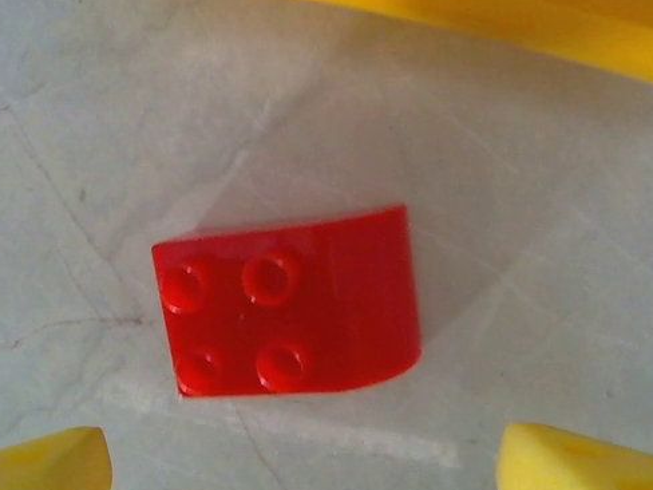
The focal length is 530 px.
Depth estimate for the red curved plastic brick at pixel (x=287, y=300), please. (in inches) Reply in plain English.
Looking through the camera, the red curved plastic brick at pixel (x=287, y=300) is about 3.6 in away.

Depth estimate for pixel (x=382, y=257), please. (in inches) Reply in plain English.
Looking through the camera, pixel (x=382, y=257) is about 3.9 in away.

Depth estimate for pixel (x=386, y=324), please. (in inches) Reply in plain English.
Looking through the camera, pixel (x=386, y=324) is about 3.9 in away.

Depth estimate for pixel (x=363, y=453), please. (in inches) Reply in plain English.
Looking through the camera, pixel (x=363, y=453) is about 4.7 in away.

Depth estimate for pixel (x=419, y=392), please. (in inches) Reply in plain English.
Looking through the camera, pixel (x=419, y=392) is about 4.5 in away.

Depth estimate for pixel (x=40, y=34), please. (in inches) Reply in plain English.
Looking through the camera, pixel (x=40, y=34) is about 4.5 in away.

